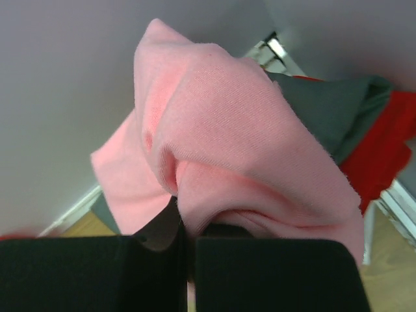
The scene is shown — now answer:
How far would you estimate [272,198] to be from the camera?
92mm

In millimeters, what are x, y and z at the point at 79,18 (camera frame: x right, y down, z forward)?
(-107, -114, 208)

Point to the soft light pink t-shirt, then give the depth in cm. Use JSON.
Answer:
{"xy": [247, 130], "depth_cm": 9.2}

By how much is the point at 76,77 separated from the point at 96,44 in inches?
1.64

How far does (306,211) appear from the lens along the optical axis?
0.304 feet

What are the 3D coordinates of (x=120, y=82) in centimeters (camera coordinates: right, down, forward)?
(-10.3, -8.6, 29.2)

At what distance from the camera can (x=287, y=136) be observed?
9.2cm

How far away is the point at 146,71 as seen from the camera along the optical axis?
126 mm

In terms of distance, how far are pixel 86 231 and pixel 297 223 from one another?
48.4 centimetres

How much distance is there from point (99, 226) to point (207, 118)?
17.60 inches

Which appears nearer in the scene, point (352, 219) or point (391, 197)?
point (352, 219)

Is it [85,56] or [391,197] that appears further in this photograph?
[391,197]

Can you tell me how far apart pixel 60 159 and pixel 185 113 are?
1.078ft

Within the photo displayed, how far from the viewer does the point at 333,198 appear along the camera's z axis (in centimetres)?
9.2

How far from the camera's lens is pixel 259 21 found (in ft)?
1.041

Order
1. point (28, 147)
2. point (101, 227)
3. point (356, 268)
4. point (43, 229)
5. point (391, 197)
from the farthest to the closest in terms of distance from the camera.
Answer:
point (43, 229)
point (101, 227)
point (28, 147)
point (391, 197)
point (356, 268)

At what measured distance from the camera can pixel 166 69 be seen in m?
0.114

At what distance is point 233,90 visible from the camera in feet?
0.311
